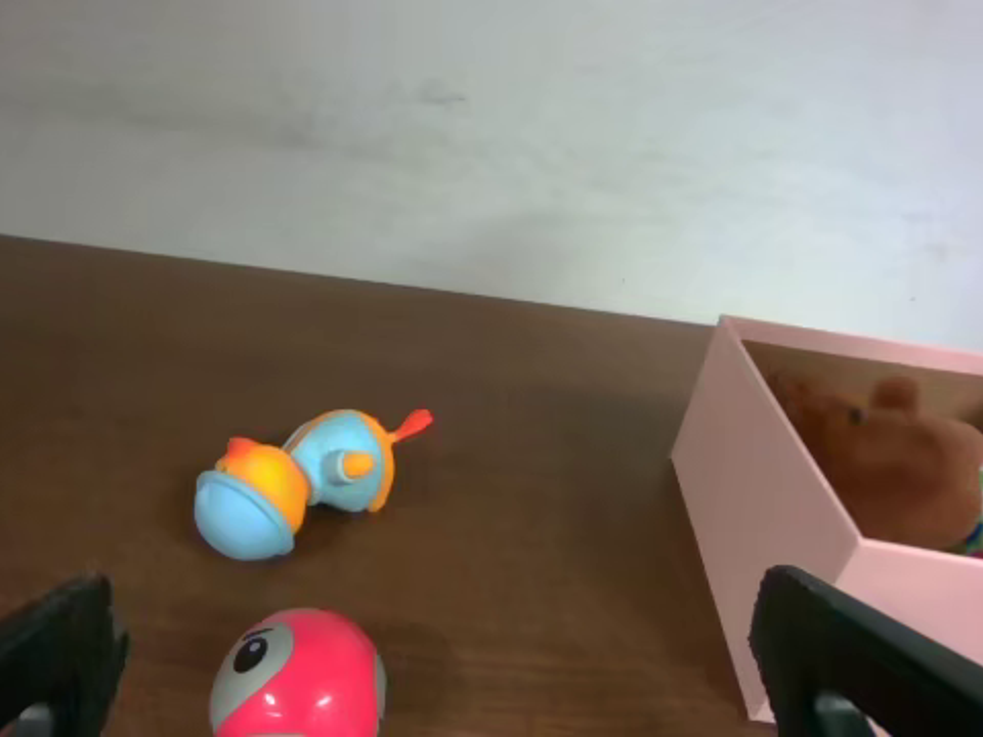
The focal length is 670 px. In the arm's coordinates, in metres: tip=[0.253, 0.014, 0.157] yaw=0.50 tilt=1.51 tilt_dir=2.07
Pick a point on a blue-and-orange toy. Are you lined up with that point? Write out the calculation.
Blue-and-orange toy: at (330, 469)
Spot straight below the gripper: below the image
Error right in the image ≈ -0.040 m
Error up in the image ≈ 0.196 m
Image right, in the arm's axes = (cos(yaw), sin(yaw)) = (cos(0.50), sin(0.50)) = (0.878, 0.479)
Image up, in the arm's axes = (-sin(yaw), cos(yaw)) = (-0.479, 0.878)
Move = error right × image right + error up × image up = -0.040 × (0.878, 0.479) + 0.196 × (-0.479, 0.878) = (-0.129, 0.153) m
New position = tip + move = (0.253, 0.014) + (-0.129, 0.153) = (0.124, 0.167) m
Length of the move = √((-0.129)² + 0.153²) = 0.200 m
Lined up (within 0.02 m)? 0.200 ≥ 0.02, so no
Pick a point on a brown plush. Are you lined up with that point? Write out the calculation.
Brown plush: at (900, 457)
Spot straight below the gripper: below the image
Error right in the image ≈ 0.237 m
Error up in the image ≈ 0.196 m
Image right, in the arm's axes = (cos(yaw), sin(yaw)) = (cos(0.50), sin(0.50)) = (0.878, 0.479)
Image up, in the arm's axes = (-sin(yaw), cos(yaw)) = (-0.479, 0.878)
Move = error right × image right + error up × image up = 0.237 × (0.878, 0.479) + 0.196 × (-0.479, 0.878) = (0.114, 0.286) m
New position = tip + move = (0.253, 0.014) + (0.114, 0.286) = (0.367, 0.300) m
Length of the move = √(0.114² + 0.286²) = 0.308 m
Lined up (within 0.02 m)? 0.308 ≥ 0.02, so no
